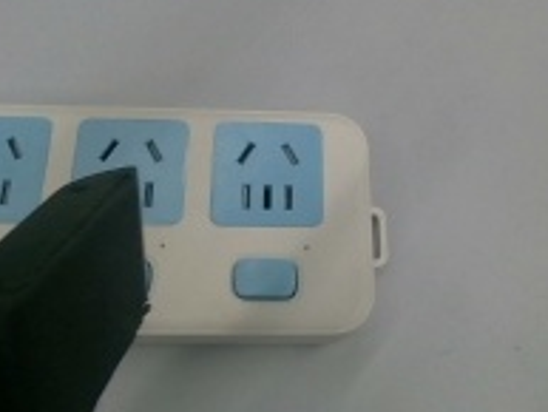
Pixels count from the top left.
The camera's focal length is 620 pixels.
Estimate the distance between the camera and the power strip located at <197, 240>. Answer in m. Leave out the unit.

0.185

How far away from the viewer does the spot at pixel <313, 319> sit in m? Leave out the unit.

0.181

What depth does the camera see the spot at pixel <503, 208> at in m? Leave out the unit.

0.223

